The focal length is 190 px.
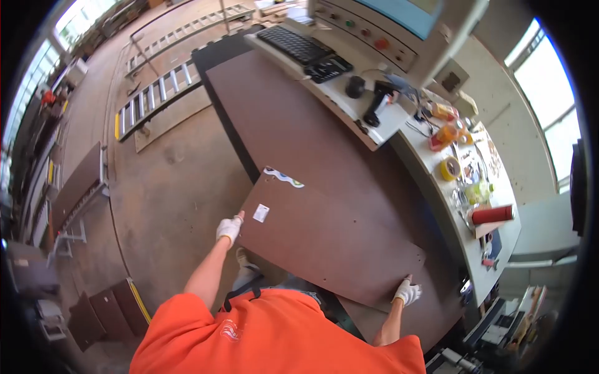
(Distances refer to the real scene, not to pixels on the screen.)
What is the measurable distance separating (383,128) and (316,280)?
0.555 meters

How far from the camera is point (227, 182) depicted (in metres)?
1.601

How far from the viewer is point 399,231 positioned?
68.1cm

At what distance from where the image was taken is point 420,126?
2.117 feet

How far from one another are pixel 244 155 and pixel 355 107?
0.487m

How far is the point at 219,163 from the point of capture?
5.304 ft

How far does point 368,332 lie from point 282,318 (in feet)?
1.706

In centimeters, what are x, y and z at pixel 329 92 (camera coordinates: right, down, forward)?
(10.5, -26.4, 48.3)

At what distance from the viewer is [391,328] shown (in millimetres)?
422

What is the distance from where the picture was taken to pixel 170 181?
61.56 inches

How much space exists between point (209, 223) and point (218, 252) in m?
1.124

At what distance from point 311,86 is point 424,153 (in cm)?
50.0

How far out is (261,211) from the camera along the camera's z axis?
698mm

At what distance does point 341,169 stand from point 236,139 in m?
0.461

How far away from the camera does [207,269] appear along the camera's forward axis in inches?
18.17

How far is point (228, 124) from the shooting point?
81.5cm

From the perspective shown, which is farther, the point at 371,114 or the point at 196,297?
the point at 371,114

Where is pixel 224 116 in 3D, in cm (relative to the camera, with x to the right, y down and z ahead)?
(-31.9, -33.0, 82.4)

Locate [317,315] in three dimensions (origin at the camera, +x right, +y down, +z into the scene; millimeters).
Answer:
(63, 317, 395)
